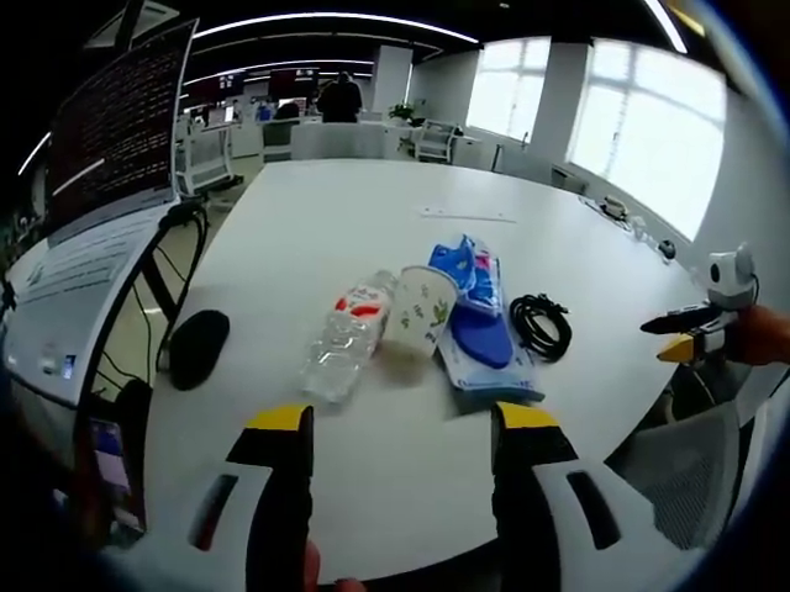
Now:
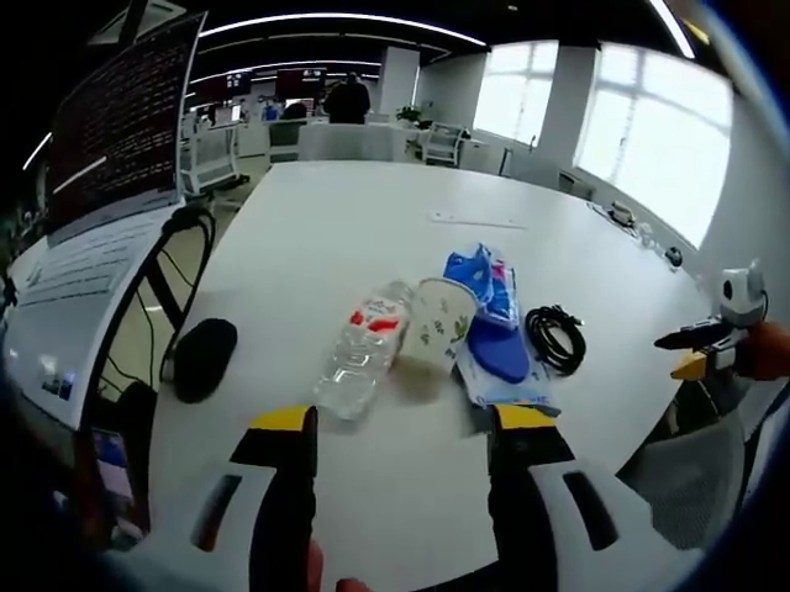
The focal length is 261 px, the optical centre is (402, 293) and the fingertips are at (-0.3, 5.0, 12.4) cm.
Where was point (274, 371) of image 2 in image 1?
[264, 358]
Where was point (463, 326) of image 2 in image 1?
[442, 310]
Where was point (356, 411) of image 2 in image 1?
[341, 393]
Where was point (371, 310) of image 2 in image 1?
[355, 297]
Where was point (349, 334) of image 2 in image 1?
[334, 320]
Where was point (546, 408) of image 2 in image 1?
[530, 393]
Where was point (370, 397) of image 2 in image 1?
[354, 380]
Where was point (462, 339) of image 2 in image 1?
[443, 324]
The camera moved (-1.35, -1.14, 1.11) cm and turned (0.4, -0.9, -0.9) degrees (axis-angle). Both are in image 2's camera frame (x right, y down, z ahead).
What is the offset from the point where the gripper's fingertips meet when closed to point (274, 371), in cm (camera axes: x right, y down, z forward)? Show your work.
Match in image 1: (264, 358)
Lens distortion: too large to triangulate
Estimated depth ~ 23.5 cm
Right of the camera ~ -13.0 cm
Down from the camera ~ 7.9 cm
Offset = (right, down, depth) - fingertips = (-13.0, 7.9, 23.5) - (-0.3, 5.0, 12.4) = (-12.7, 2.9, 11.1) cm
Between the fingers? no
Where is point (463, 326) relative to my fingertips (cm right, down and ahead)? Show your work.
Match in image 1: (442, 310)
Lens distortion: small
Without the rotation = (442, 310) rotated by (-0.4, 0.9, 0.9) degrees = (446, 313)
Shift in x = 446 - 463 = -17 px
Pixels from centre = 446 - 402 = 44 px
Depth = (focal length * move right - pixels from centre * move ahead) / shift = (261 * (-1.35) - 44 * 1.11) / (-17) = (-352.35 - 48.84) / (-17) = -401.19 / (-17) = 23.6 cm
Right of the camera ~ 5.7 cm
Down from the camera ~ 3.0 cm
Offset = (right, down, depth) - fingertips = (5.7, 3.0, 23.6) - (-0.3, 5.0, 12.4) = (6.0, -2.0, 11.2) cm
Between the fingers? no
